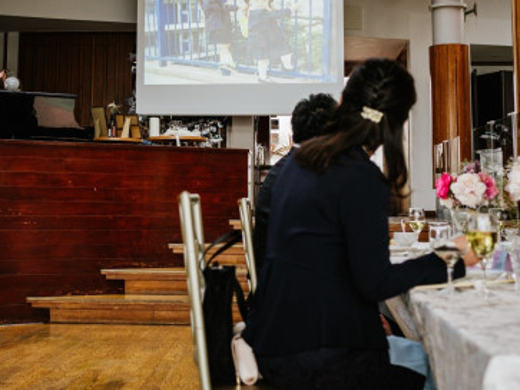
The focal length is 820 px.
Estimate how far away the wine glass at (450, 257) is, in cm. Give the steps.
Endpoints: (432, 222), (454, 289)
Real span ~ 16.5 cm
Span in the image = sqrt((454 - 432)**2 + (289 - 222)**2) = 71 px
Distance = focal length * real span / span in the image = 820 * 16.5 / 71 = 190.6 cm
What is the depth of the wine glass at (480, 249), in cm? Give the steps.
Endpoints: (479, 211), (481, 291)
Real span ~ 19.7 cm
Span in the image = sqrt((481 - 479)**2 + (291 - 211)**2) = 80 px
Distance = focal length * real span / span in the image = 820 * 19.7 / 80 = 201.9 cm
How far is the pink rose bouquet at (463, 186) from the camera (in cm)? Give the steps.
Endpoints: (435, 188), (498, 189)
Real span ~ 23.7 cm
Span in the image = sqrt((498 - 435)**2 + (189 - 188)**2) = 63 px
Distance = focal length * real span / span in the image = 820 * 23.7 / 63 = 308.5 cm
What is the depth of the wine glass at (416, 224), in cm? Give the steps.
Endpoints: (422, 209), (417, 240)
Real span ~ 14.0 cm
Span in the image = sqrt((422 - 417)**2 + (240 - 209)**2) = 31 px
Distance = focal length * real span / span in the image = 820 * 14.0 / 31 = 370.3 cm
